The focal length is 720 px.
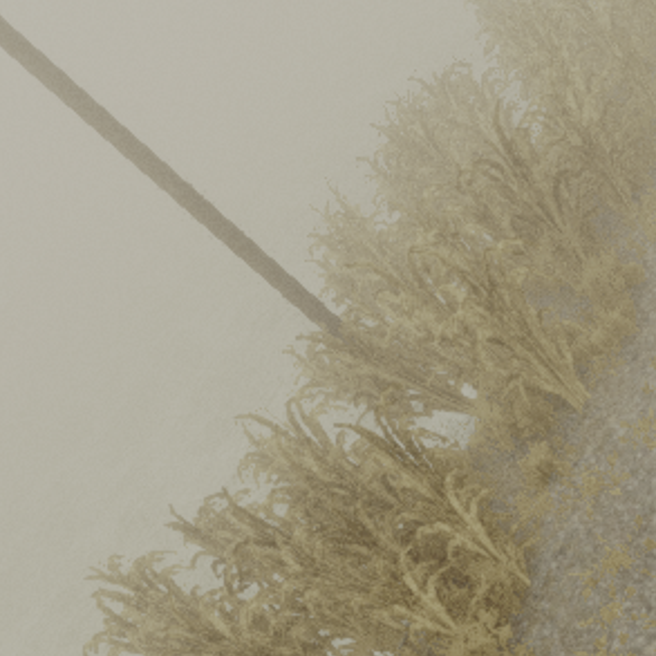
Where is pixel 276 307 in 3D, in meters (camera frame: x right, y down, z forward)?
(-1.02, -0.30, 17.02)

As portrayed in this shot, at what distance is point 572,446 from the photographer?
5.82m

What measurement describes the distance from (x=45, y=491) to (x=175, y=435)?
8.15 m

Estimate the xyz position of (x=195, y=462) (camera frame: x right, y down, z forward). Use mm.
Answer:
(-2435, 2661, 14167)

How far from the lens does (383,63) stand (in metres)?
28.4

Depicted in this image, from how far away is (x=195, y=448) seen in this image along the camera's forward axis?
14697 mm

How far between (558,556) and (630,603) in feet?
2.74

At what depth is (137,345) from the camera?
26.9m

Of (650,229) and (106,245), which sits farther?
(106,245)

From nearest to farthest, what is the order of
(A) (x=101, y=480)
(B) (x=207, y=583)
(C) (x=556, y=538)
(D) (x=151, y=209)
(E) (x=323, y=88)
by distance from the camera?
(C) (x=556, y=538)
(B) (x=207, y=583)
(A) (x=101, y=480)
(E) (x=323, y=88)
(D) (x=151, y=209)

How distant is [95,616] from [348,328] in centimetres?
796

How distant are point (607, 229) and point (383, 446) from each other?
175 inches

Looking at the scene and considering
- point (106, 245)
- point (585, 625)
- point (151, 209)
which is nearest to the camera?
point (585, 625)

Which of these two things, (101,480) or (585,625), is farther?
(101,480)

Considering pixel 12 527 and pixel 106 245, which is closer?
pixel 12 527

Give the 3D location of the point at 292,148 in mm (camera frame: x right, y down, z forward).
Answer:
(-1050, -6611, 30670)

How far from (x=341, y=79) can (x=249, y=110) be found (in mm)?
21700

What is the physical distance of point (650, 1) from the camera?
912 cm

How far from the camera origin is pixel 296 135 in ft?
105
